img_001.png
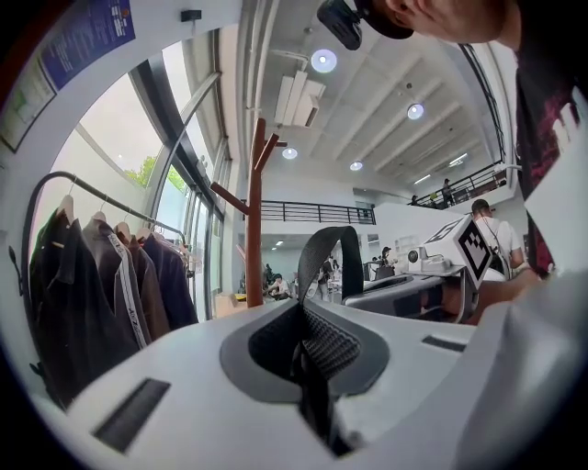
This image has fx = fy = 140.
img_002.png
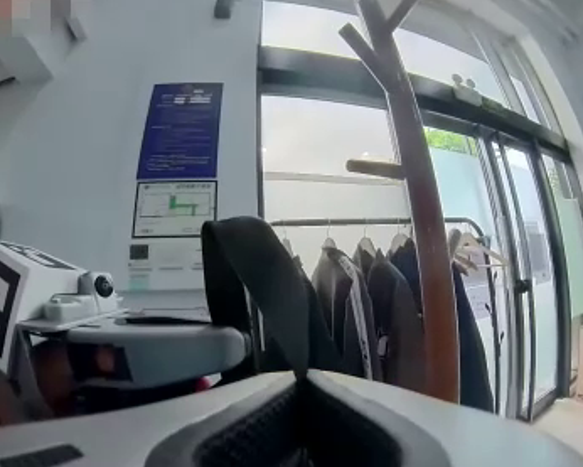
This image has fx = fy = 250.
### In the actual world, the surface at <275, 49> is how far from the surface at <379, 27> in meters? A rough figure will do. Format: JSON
{"result_m": 1.4}

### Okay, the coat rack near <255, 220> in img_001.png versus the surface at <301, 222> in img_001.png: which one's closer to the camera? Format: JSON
{"result": "coat rack near <255, 220> in img_001.png"}

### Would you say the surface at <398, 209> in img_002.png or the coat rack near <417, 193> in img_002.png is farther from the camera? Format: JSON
{"result": "surface at <398, 209> in img_002.png"}

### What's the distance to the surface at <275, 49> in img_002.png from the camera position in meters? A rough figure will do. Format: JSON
{"result_m": 1.4}

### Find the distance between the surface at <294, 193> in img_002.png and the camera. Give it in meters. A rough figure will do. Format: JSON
{"result_m": 1.3}

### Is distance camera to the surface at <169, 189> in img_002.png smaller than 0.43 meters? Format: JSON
{"result": false}

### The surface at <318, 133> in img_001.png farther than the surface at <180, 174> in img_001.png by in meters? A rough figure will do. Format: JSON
{"result_m": 3.0}

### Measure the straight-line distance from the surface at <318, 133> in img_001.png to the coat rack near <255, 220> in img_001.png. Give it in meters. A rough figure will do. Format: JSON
{"result_m": 5.4}

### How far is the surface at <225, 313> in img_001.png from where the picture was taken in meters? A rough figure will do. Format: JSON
{"result_m": 2.2}

